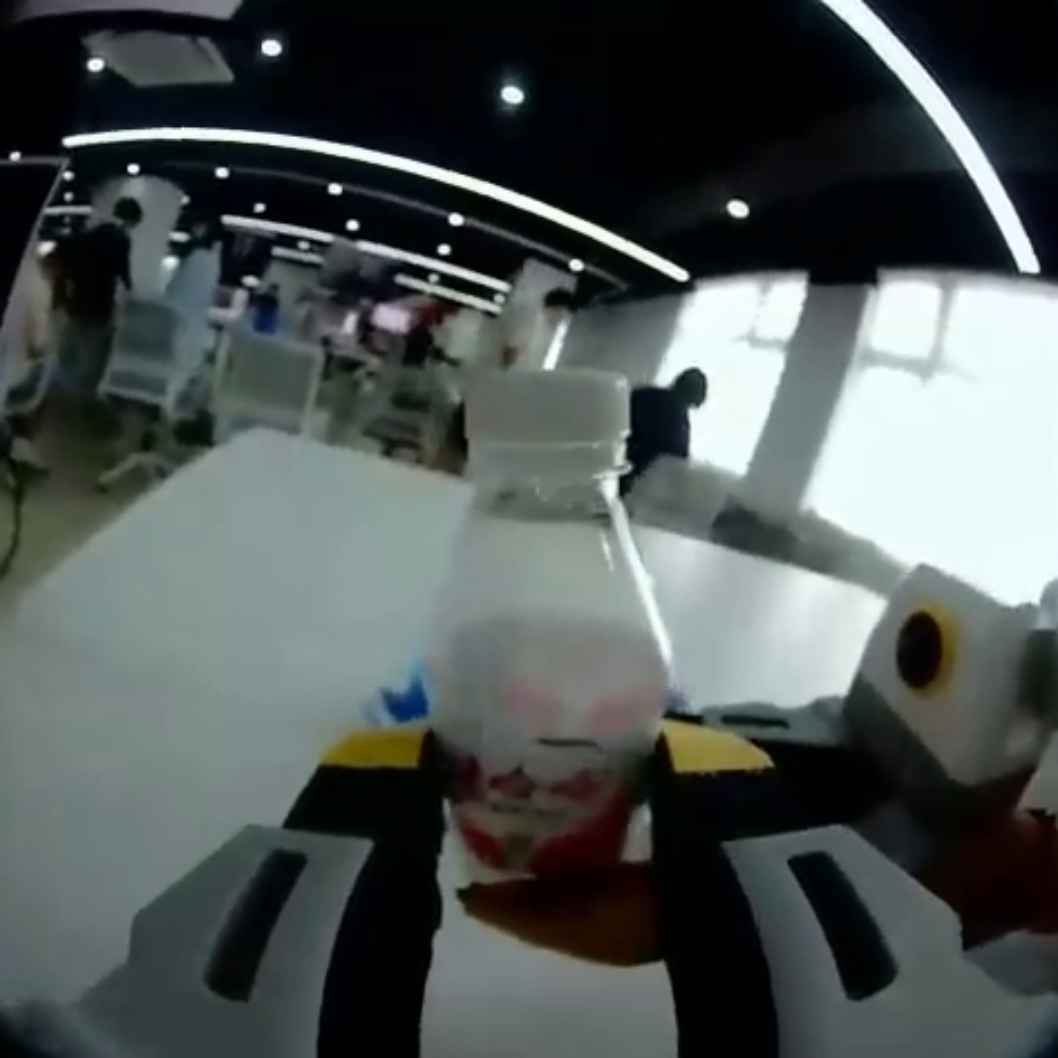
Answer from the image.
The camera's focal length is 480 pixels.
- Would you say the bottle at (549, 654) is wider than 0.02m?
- yes
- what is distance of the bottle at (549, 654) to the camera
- approx. 0.079m
